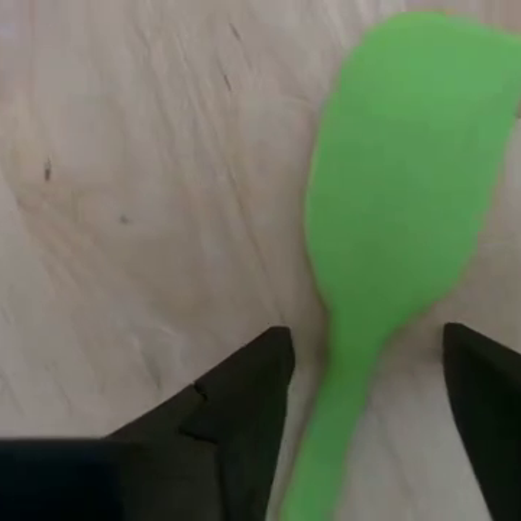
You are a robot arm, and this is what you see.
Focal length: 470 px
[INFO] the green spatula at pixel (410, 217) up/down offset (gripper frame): 3 cm up.
